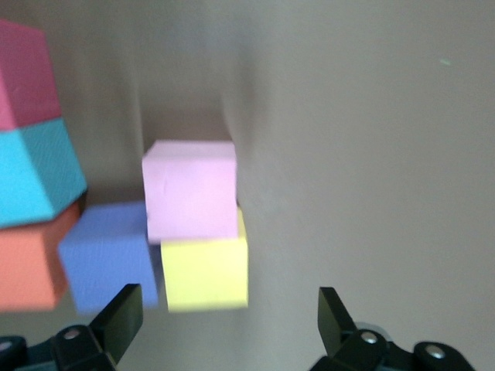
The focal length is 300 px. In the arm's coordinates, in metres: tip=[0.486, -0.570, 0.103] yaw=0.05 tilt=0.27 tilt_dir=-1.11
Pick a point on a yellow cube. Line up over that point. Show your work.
Yellow cube: pixel (205, 270)
Going straight down, the gripper lands at: (226, 250)
Gap right in the picture ≈ -0.017 m
Gap up in the picture ≈ -0.017 m
Picture right, in the arm's axes = (cos(yaw), sin(yaw)) = (cos(0.05), sin(0.05)) = (0.999, 0.050)
Picture up, in the arm's axes = (-sin(yaw), cos(yaw)) = (-0.050, 0.999)
Move = gap right × picture right + gap up × picture up = -0.017 × (0.999, 0.050) + (-0.017) × (-0.050, 0.999) = (-0.016, -0.018) m
New position = tip + move = (0.486, -0.570) + (-0.016, -0.018) = (0.470, -0.588) m
Distance to move = √((-0.016)² + (-0.018)²) = 0.024 m
Lined up to begin with (within 0.02 m)? 0.024 ≥ 0.02, so no
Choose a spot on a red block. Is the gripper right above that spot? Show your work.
Red block: pixel (33, 282)
Going straight down, the gripper lands at: (226, 250)
Gap right in the picture ≈ -0.134 m
Gap up in the picture ≈ -0.013 m
Picture right, in the arm's axes = (cos(yaw), sin(yaw)) = (cos(0.05), sin(0.05)) = (0.999, 0.050)
Picture up, in the arm's axes = (-sin(yaw), cos(yaw)) = (-0.050, 0.999)
Move = gap right × picture right + gap up × picture up = -0.134 × (0.999, 0.050) + (-0.013) × (-0.050, 0.999) = (-0.133, -0.020) m
New position = tip + move = (0.486, -0.570) + (-0.133, -0.020) = (0.353, -0.590) m
Distance to move = √((-0.133)² + (-0.020)²) = 0.134 m
Lined up (within 0.02 m)? 0.134 ≥ 0.02, so no
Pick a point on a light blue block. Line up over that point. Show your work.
Light blue block: pixel (42, 177)
Going straight down, the gripper lands at: (226, 250)
Gap right in the picture ≈ -0.116 m
Gap up in the picture ≈ 0.059 m
Picture right, in the arm's axes = (cos(yaw), sin(yaw)) = (cos(0.05), sin(0.05)) = (0.999, 0.050)
Picture up, in the arm's axes = (-sin(yaw), cos(yaw)) = (-0.050, 0.999)
Move = gap right × picture right + gap up × picture up = -0.116 × (0.999, 0.050) + 0.059 × (-0.050, 0.999) = (-0.119, 0.053) m
New position = tip + move = (0.486, -0.570) + (-0.119, 0.053) = (0.367, -0.517) m
Distance to move = √((-0.119)² + 0.053²) = 0.130 m
Lined up to begin with (within 0.02 m)? 0.130 ≥ 0.02, so no
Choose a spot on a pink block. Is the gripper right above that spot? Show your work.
Pink block: pixel (189, 175)
Going straight down, the gripper lands at: (226, 250)
Gap right in the picture ≈ -0.021 m
Gap up in the picture ≈ 0.057 m
Picture right, in the arm's axes = (cos(yaw), sin(yaw)) = (cos(0.05), sin(0.05)) = (0.999, 0.050)
Picture up, in the arm's axes = (-sin(yaw), cos(yaw)) = (-0.050, 0.999)
Move = gap right × picture right + gap up × picture up = -0.021 × (0.999, 0.050) + 0.057 × (-0.050, 0.999) = (-0.024, 0.056) m
New position = tip + move = (0.486, -0.570) + (-0.024, 0.056) = (0.462, -0.514) m
Distance to move = √((-0.024)² + 0.056²) = 0.061 m
Lined up (within 0.02 m)? 0.061 ≥ 0.02, so no
